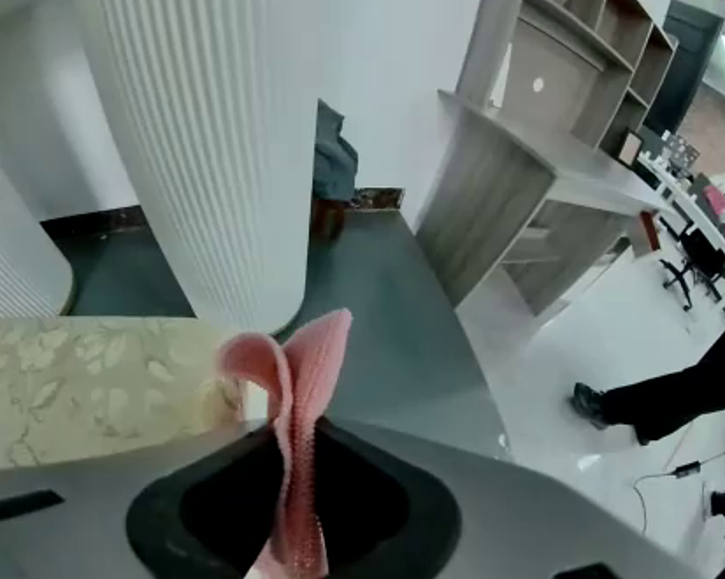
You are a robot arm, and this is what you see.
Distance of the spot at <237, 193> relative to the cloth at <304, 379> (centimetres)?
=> 26.1
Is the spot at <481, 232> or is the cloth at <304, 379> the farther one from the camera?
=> spot at <481, 232>
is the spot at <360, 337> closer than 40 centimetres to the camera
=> Nope.
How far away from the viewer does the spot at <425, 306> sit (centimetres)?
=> 75.6
